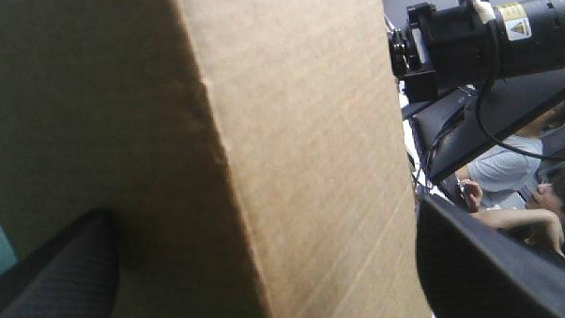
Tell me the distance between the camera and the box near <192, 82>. 0.091 m
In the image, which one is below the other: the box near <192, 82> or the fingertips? the fingertips
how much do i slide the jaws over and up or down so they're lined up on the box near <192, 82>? 0.015 m left, 0.046 m up
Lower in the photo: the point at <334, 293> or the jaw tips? the point at <334, 293>
